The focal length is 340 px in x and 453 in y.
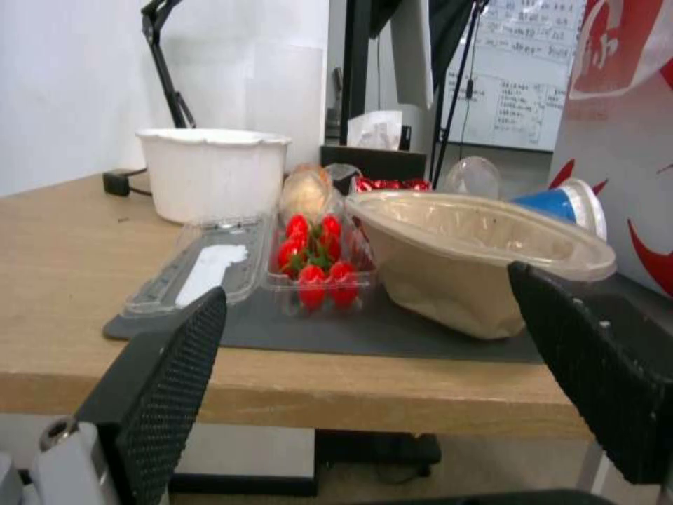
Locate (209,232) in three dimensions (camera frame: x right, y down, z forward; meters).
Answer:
(-0.165, -0.027, 0.438)

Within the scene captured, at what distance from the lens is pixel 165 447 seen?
80mm

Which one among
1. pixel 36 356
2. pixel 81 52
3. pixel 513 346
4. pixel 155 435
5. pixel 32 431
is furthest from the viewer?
pixel 32 431

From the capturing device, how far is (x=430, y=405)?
20.6cm

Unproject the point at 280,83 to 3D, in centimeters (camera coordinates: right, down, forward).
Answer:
(-12.3, -28.8, 73.3)

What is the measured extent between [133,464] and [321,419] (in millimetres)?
149

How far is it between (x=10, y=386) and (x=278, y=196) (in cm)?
36.4

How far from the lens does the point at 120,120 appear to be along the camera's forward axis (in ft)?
2.545

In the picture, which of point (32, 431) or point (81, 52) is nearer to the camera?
point (81, 52)

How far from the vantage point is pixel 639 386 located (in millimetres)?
68

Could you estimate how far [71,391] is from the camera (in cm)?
20.0

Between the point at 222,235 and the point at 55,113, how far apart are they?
646mm

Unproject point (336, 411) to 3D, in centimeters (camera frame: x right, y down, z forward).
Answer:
(-0.1, 6.8, 20.6)

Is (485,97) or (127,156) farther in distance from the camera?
(485,97)

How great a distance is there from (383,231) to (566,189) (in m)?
0.232

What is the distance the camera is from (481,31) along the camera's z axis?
7.761 feet

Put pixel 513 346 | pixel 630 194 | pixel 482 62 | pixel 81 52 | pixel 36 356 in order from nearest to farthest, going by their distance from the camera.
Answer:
pixel 36 356, pixel 513 346, pixel 630 194, pixel 81 52, pixel 482 62

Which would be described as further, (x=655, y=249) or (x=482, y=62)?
(x=482, y=62)

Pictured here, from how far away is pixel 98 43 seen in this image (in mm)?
732

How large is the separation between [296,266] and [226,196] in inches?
7.33

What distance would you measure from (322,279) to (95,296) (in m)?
0.192

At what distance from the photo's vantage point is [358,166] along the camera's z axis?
713 mm

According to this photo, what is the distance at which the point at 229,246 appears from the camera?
386 millimetres
